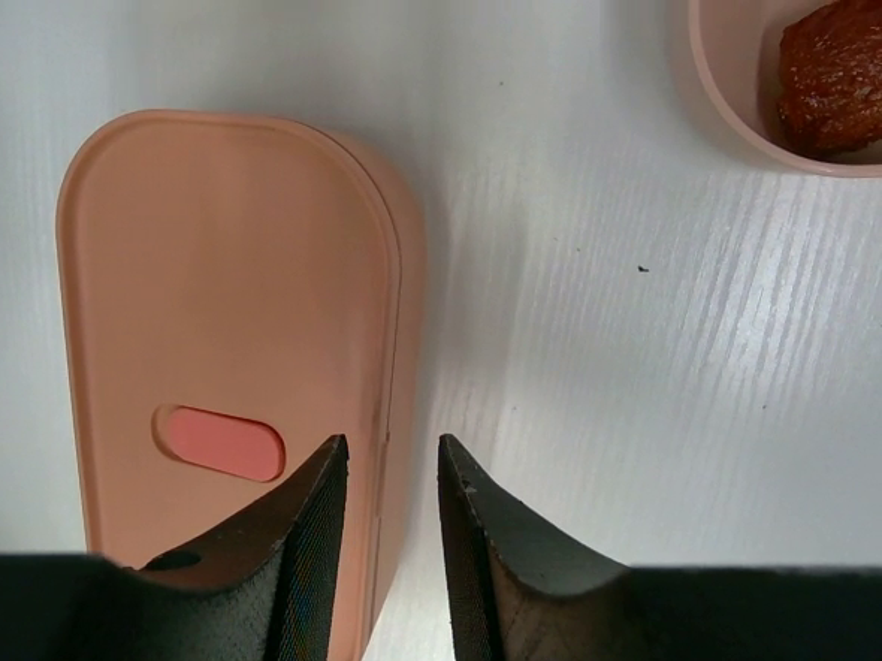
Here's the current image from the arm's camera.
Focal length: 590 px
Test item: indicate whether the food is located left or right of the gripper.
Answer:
Right
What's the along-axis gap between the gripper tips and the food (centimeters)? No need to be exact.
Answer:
6 centimetres
